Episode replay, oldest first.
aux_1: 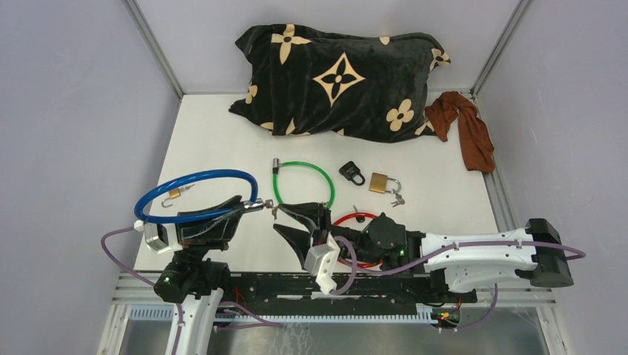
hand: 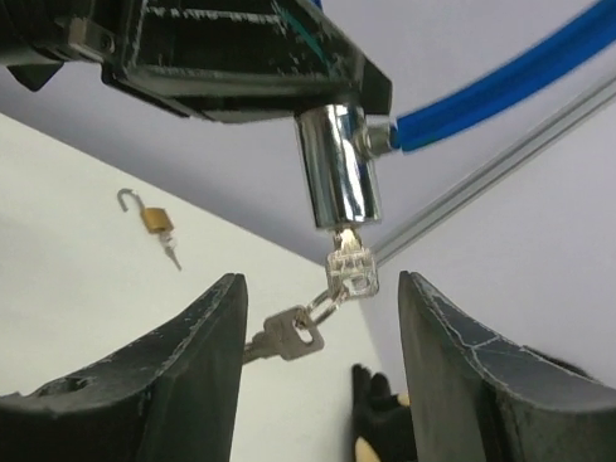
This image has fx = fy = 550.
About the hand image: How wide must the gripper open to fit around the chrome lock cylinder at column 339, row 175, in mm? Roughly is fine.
22 mm
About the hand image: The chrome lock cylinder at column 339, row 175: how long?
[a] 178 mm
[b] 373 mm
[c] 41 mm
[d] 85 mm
[c] 41 mm
